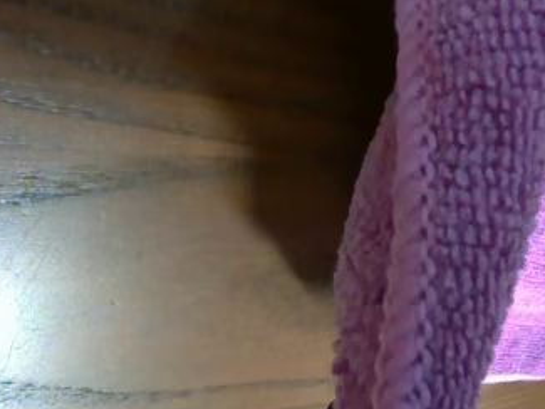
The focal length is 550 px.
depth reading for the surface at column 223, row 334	15.7 centimeters
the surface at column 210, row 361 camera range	16.0 centimeters
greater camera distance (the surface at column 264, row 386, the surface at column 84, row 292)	The surface at column 264, row 386
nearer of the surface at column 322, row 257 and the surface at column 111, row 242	The surface at column 111, row 242
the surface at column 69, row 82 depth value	11.2 centimeters
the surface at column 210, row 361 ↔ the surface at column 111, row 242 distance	5.0 centimeters
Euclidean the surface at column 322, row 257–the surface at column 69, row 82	8.1 centimeters
